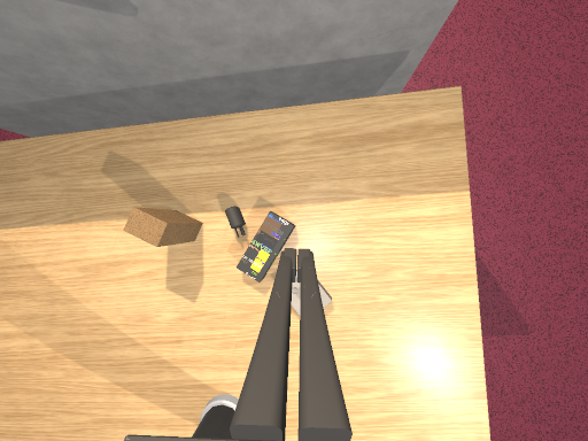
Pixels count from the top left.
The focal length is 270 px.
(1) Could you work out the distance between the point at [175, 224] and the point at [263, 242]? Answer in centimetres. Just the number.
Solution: 14.8
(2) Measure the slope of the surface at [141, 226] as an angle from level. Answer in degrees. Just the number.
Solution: 0
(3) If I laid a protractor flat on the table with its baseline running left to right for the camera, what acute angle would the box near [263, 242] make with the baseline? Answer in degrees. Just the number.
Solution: 59
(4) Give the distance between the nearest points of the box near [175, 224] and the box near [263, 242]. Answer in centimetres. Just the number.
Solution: 10.4
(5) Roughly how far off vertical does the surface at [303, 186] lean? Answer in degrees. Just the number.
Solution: 90
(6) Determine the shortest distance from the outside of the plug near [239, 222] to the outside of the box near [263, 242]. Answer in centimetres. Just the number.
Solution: 1.9
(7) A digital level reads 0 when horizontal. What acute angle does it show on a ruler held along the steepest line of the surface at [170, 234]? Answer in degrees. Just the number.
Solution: 90
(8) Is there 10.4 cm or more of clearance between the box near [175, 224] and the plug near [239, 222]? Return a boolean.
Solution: False
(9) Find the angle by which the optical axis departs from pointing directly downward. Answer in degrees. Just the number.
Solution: 6
